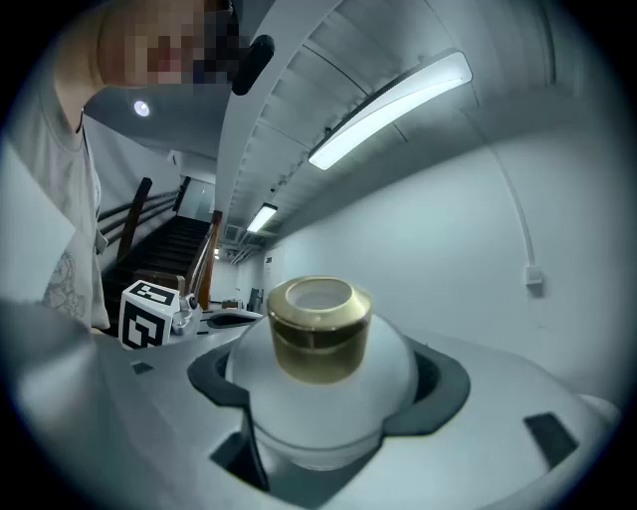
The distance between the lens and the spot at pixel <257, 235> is 378 centimeters.
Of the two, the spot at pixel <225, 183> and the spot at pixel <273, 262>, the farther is the spot at pixel <273, 262>.
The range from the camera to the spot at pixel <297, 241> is 241 centimeters.
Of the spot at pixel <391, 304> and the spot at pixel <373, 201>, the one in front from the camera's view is the spot at pixel <391, 304>.
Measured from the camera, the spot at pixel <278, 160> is 148 centimeters away.
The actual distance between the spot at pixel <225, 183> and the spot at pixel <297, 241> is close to 132 centimeters.
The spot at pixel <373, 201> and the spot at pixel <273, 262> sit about 246 centimeters from each other.
